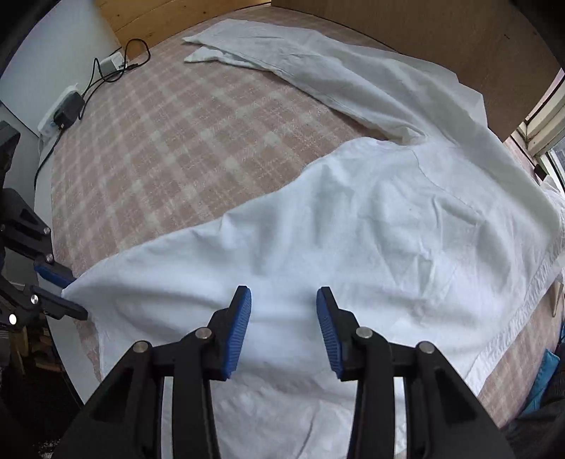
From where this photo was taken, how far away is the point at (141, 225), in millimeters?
158
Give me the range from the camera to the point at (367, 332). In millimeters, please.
73
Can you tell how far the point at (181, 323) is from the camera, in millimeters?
118
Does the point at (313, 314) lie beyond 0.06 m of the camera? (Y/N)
Y
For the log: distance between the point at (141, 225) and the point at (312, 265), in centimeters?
14.4
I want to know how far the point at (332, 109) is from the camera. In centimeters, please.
18.3
